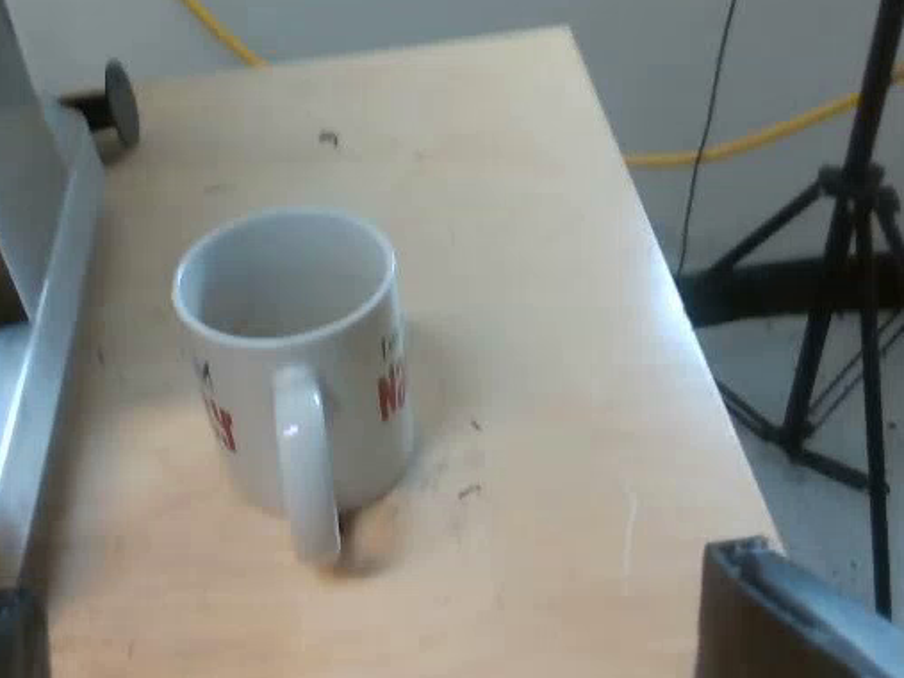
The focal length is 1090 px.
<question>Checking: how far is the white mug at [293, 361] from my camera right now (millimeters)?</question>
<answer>364 millimeters.</answer>
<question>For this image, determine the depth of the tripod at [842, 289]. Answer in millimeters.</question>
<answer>1204 millimeters.</answer>
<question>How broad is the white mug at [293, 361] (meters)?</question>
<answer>0.075 meters.</answer>
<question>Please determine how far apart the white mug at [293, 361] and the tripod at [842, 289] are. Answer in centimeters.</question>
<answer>101.5 centimeters.</answer>
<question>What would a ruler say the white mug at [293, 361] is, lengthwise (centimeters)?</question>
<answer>12.0 centimeters.</answer>
